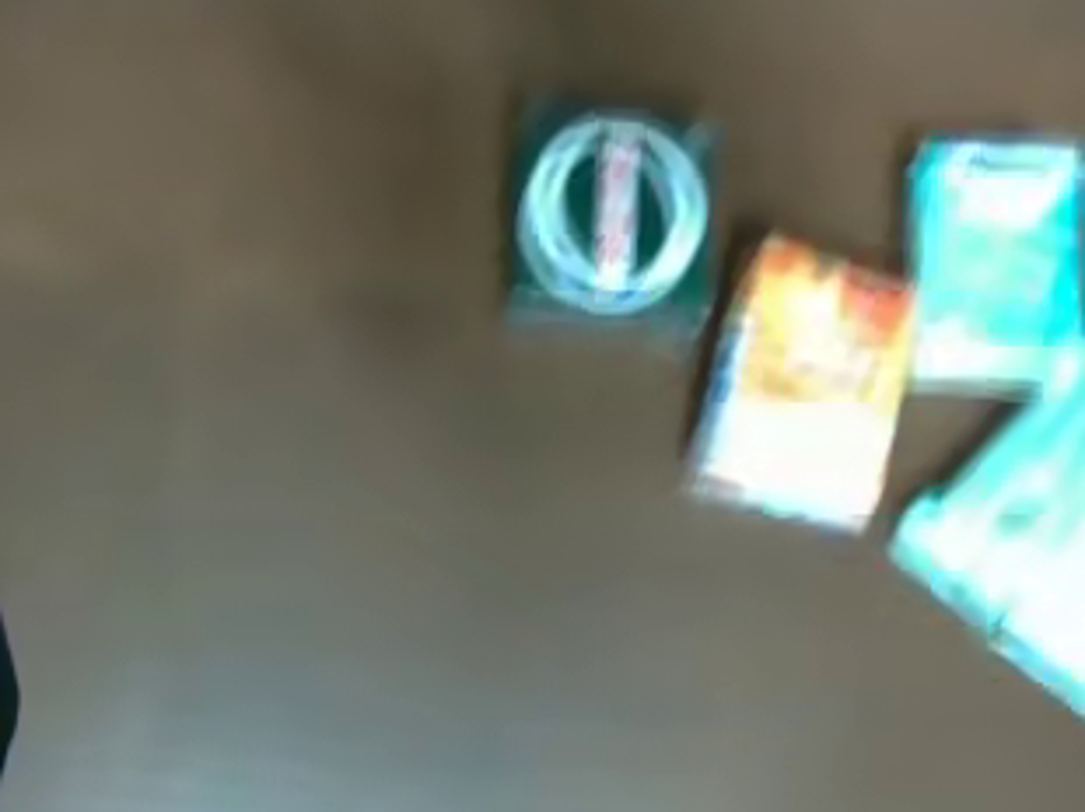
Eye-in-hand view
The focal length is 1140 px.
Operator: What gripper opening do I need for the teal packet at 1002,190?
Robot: 52 mm
